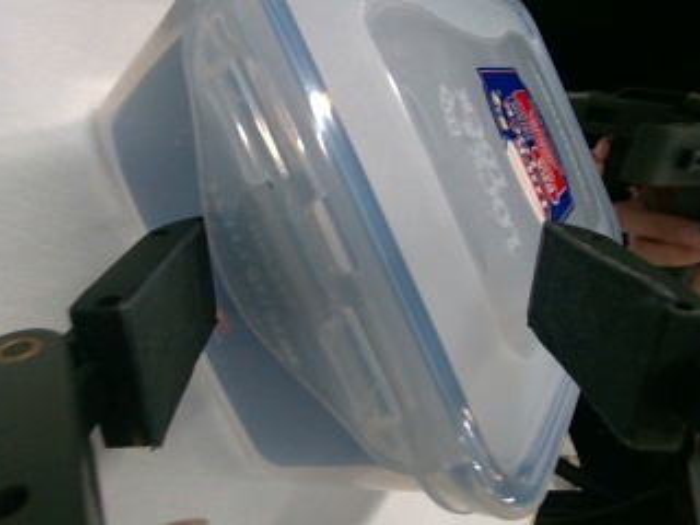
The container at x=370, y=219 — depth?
It's about 0.075 m away.
